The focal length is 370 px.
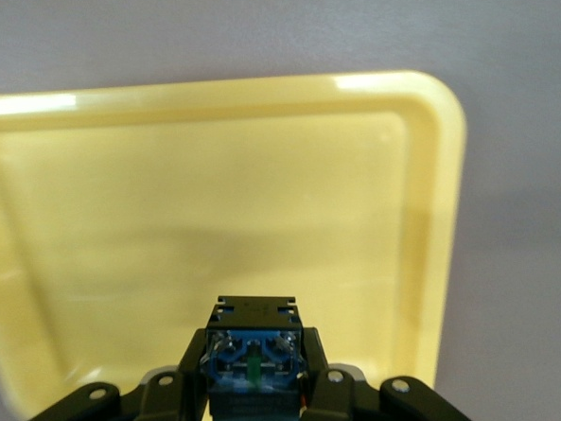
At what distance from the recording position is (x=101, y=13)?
0.213m

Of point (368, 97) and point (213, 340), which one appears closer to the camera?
point (213, 340)

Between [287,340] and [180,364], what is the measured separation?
0.039 meters

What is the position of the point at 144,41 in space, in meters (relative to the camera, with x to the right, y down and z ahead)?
(-0.081, -0.101, 0.218)

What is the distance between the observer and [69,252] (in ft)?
0.886

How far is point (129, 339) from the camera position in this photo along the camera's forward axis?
296 millimetres

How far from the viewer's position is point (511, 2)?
20.3 cm

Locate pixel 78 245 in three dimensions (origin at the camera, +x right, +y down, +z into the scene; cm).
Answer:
(-14.9, 2.6, 26.8)

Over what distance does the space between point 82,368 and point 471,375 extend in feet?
1.065

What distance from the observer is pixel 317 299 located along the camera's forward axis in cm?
27.5

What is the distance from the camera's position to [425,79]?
7.80 inches

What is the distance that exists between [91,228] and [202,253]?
0.269ft

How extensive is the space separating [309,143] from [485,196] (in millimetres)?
123

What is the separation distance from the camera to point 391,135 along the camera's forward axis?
0.760 feet

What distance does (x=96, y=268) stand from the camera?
0.274 m

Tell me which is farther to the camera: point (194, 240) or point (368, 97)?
point (194, 240)

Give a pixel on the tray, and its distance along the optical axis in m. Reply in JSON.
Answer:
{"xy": [212, 203], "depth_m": 0.252}

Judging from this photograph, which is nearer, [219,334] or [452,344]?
[219,334]

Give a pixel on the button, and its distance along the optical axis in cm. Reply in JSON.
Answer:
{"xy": [254, 350], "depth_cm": 12.5}
